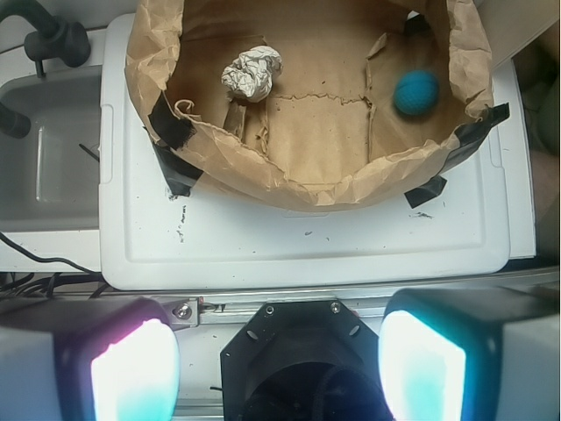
In Hebrew reading order, which of the wood chip at pixel [235, 115] or the ball at pixel [416, 92] would be read last? Format: JSON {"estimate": "the wood chip"}
Scanning the photo from the right edge inward, does the ball at pixel [416, 92] show up earlier than the wood chip at pixel [235, 115]? Format: JSON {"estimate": "yes"}
